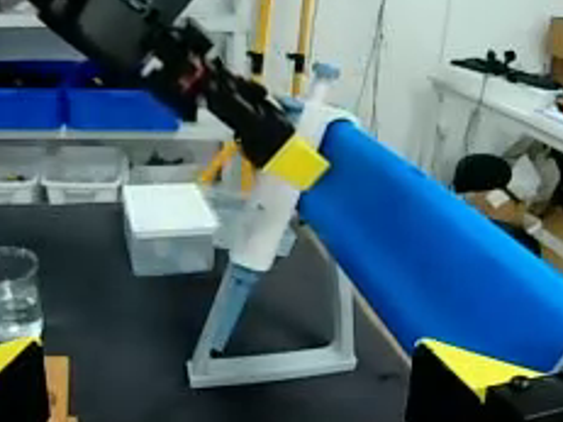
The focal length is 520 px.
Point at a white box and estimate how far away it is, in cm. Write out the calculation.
Position in the image: (169, 223)
Edges: (124, 231), (214, 227)
Span in the image = √((214 - 124)² + (231 - 227)²) = 90 px
Actual span ≈ 10.7 cm
Depth = focal length · actual span / span in the image = 520 · 10.7 / 90 = 61.8 cm
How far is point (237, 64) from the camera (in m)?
2.353
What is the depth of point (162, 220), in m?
0.615
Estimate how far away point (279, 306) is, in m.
0.572
